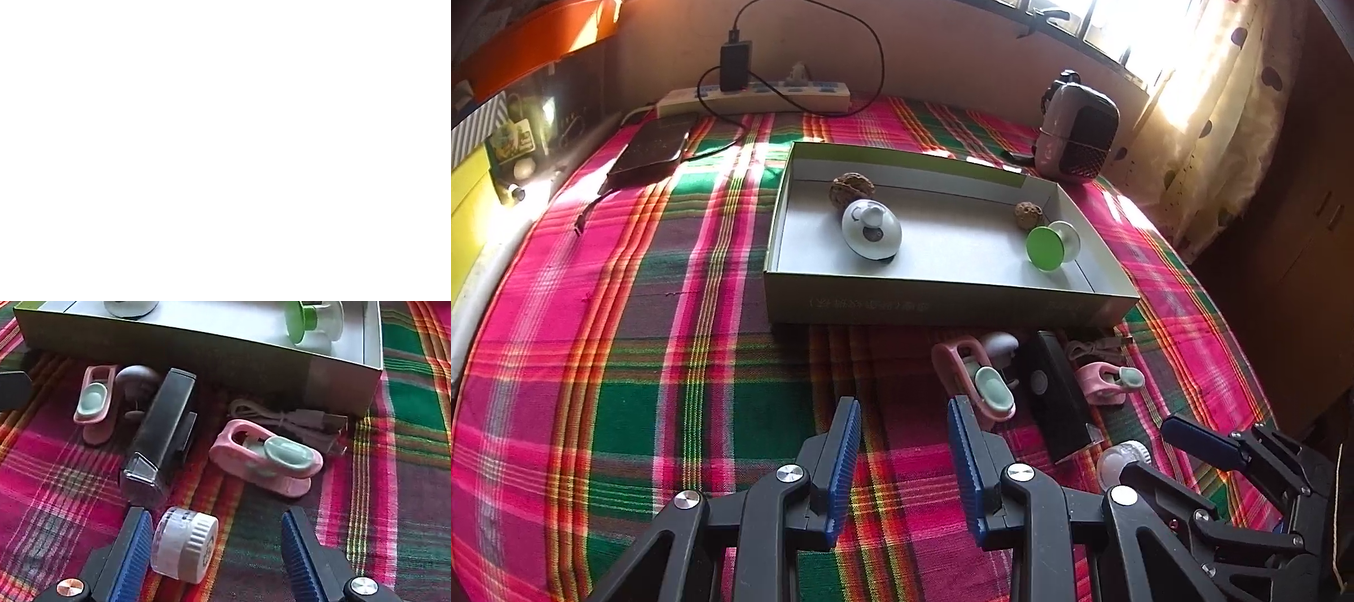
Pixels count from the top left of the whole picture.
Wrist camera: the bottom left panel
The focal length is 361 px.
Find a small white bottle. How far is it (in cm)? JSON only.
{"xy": [184, 544], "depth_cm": 12.0}
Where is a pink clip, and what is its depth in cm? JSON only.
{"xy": [95, 403], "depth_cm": 17.4}
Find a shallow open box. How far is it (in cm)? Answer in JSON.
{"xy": [215, 350], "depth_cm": 18.9}
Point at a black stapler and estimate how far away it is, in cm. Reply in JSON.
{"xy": [159, 434], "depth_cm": 15.4}
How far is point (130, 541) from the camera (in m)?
0.098
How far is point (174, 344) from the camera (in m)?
0.195
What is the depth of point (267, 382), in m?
0.194
